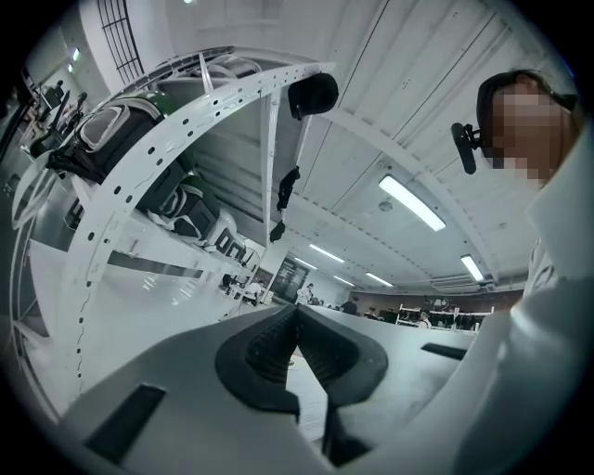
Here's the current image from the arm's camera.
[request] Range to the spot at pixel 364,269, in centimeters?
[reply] 473.5 centimeters
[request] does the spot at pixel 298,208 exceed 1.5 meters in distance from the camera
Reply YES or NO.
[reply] YES
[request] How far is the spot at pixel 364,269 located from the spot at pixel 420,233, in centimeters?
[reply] 277.3 centimeters
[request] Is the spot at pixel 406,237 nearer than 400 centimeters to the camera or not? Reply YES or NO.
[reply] YES
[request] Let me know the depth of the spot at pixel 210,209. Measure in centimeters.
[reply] 56.9 centimeters
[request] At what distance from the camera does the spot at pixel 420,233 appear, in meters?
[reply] 2.252 meters
